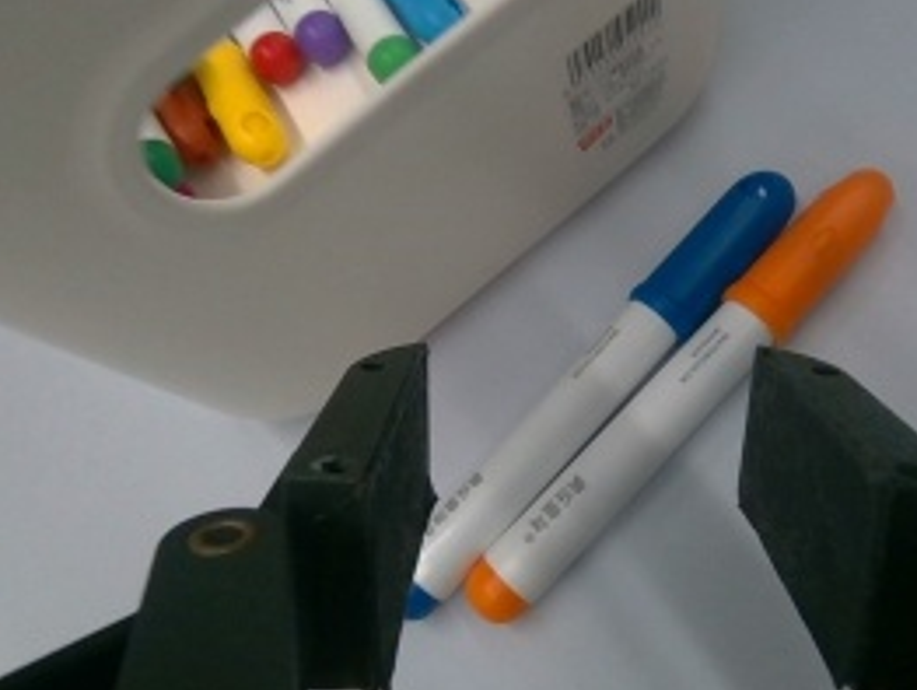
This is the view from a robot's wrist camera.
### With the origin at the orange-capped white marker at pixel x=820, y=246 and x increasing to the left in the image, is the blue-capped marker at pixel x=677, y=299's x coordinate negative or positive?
Positive

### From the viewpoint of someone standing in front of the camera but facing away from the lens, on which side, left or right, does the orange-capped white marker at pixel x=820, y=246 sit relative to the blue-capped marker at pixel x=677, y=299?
Right

